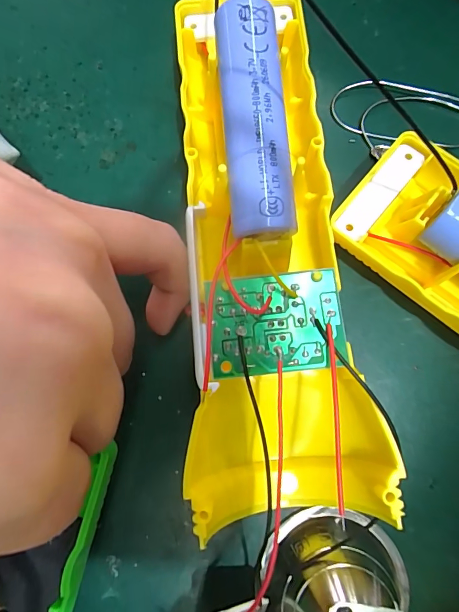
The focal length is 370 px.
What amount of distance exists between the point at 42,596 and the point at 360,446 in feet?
0.318

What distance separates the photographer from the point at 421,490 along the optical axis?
0.380 ft

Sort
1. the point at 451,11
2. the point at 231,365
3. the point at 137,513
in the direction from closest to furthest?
1. the point at 231,365
2. the point at 137,513
3. the point at 451,11

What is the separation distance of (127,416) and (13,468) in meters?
0.044

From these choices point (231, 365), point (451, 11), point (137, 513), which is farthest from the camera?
point (451, 11)

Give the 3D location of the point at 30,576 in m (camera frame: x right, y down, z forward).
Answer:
(-0.055, 0.075, 0.108)

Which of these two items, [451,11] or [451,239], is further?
[451,11]

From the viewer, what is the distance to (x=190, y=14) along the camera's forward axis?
12.5 cm

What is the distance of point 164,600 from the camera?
11.4cm

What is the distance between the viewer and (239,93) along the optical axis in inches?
3.83

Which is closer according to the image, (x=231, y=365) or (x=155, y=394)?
(x=231, y=365)

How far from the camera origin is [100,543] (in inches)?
4.57

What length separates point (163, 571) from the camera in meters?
0.115

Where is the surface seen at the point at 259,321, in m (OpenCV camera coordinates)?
(0.008, 0.004, 0.097)

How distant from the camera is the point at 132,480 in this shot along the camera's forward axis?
0.119m

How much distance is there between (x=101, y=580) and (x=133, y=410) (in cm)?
4.9

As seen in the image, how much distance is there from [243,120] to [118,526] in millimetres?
124

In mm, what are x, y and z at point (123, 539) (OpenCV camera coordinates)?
(-32, 71, 116)

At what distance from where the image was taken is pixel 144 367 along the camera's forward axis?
12.2 centimetres

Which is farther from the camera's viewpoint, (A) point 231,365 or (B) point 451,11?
(B) point 451,11

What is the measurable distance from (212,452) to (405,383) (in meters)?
0.066

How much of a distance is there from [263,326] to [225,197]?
0.132 ft

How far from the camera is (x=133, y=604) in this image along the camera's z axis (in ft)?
0.375
